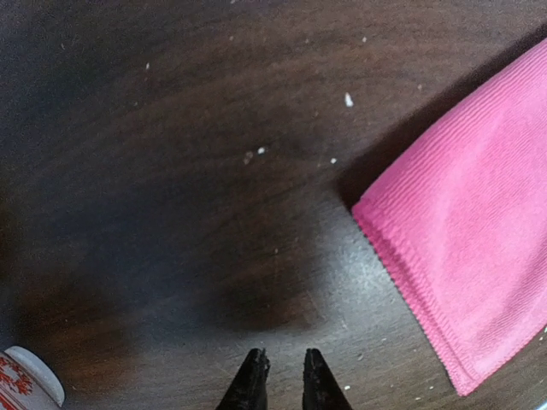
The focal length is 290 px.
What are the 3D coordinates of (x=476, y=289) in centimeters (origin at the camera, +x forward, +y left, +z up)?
(10.2, -8.5, -3.3)

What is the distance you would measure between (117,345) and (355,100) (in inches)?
5.73

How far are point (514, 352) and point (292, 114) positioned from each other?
0.180 metres

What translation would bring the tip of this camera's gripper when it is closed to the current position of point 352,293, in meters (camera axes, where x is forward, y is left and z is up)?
(0.014, -0.027, 0.022)

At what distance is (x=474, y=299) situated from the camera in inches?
4.08

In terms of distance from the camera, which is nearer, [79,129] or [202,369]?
[79,129]

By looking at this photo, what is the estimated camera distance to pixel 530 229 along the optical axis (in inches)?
3.87

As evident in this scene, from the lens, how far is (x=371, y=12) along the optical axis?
0.271 feet

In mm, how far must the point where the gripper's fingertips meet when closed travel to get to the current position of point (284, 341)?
19

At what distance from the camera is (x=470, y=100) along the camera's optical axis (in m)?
0.086

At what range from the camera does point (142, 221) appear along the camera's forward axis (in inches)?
3.87

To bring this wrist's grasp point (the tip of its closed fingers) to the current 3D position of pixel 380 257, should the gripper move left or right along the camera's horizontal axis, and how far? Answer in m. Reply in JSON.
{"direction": "right", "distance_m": 0.036}

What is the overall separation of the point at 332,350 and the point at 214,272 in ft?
0.200

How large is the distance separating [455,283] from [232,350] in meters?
0.098

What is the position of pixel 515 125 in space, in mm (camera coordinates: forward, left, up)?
(88, -98, 36)

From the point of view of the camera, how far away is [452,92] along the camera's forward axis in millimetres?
90

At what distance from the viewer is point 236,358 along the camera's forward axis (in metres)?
0.113

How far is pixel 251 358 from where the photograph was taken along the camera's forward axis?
0.272 feet

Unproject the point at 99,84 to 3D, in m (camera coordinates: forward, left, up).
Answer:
(0.086, 0.068, 0.048)

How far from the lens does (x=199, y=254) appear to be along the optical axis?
0.102 m

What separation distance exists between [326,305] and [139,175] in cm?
8.6

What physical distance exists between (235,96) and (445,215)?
8.4 cm

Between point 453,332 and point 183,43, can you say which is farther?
point 453,332

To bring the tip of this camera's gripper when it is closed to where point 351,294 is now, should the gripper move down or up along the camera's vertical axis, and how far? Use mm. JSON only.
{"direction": "up", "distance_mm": 22}
